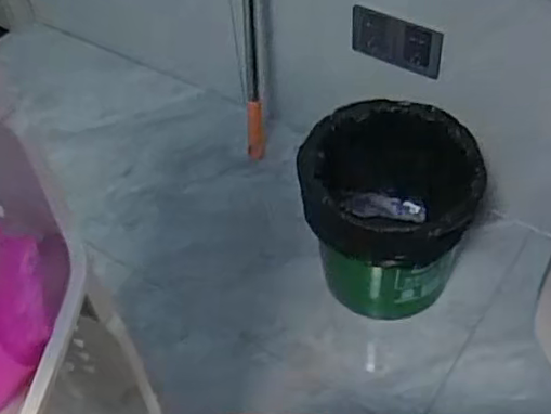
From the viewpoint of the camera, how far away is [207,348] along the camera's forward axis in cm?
115.3

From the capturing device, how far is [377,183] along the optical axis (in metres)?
1.141

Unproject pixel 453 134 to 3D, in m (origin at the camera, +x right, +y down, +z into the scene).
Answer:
(0.289, -0.117, 1.089)

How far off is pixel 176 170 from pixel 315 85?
39.9cm

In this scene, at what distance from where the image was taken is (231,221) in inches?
50.98

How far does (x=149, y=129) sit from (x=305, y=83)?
373 mm

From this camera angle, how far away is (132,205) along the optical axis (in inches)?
54.96

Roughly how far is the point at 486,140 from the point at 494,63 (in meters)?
0.150

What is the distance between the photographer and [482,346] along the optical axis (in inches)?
43.00

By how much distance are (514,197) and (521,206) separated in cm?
2.5

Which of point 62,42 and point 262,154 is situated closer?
point 262,154

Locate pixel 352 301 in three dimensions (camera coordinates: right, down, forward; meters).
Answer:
(0.131, 0.158, 1.146)

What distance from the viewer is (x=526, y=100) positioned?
3.326 feet

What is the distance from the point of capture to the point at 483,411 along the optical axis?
1033 mm

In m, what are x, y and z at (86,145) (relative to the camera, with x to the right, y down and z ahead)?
(-0.401, -0.132, 1.486)

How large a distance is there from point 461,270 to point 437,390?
226 millimetres

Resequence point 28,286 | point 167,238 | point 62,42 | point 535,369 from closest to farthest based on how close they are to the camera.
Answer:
point 28,286
point 535,369
point 167,238
point 62,42

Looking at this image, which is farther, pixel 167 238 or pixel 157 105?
pixel 157 105

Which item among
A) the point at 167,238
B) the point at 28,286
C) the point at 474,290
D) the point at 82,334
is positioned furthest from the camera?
the point at 167,238

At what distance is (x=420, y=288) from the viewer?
1071mm

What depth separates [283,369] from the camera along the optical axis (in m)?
1.129

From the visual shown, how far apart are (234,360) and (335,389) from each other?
6.79 inches

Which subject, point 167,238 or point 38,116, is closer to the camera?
point 167,238
